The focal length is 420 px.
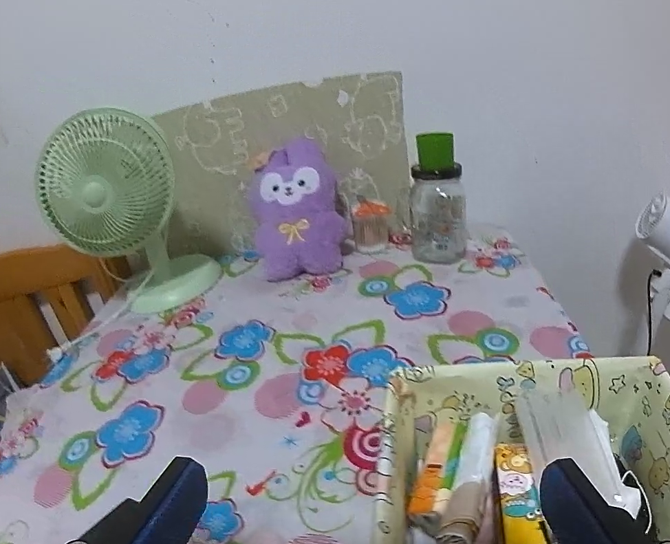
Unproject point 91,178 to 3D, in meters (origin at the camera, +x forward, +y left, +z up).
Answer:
(0.485, 0.320, 0.135)

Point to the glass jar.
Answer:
[438,217]

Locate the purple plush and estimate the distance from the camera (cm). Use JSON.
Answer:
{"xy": [297, 217], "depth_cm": 61.6}

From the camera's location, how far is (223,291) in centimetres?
63.9

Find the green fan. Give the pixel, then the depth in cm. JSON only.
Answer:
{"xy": [104, 197], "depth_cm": 49.8}

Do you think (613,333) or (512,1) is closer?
(512,1)

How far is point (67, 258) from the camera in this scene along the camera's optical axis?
74.9 cm

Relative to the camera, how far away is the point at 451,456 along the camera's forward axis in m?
0.237

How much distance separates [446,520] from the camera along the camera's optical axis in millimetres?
183

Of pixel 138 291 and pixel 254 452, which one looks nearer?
pixel 254 452

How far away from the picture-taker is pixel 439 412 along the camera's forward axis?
0.871 feet

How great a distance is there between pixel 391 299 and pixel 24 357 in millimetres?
958

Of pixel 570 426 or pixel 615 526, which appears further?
pixel 570 426

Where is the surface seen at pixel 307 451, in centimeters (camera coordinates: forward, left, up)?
(33.7, 2.5, -15.1)

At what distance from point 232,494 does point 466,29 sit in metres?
0.707

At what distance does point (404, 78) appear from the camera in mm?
634

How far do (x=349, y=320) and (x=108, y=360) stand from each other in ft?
1.109

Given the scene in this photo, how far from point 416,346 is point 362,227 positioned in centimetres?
26.9

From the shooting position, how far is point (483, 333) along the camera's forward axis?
447mm

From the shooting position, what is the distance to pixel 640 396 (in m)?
0.235

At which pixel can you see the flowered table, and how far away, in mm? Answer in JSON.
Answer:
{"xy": [266, 355], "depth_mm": 471}
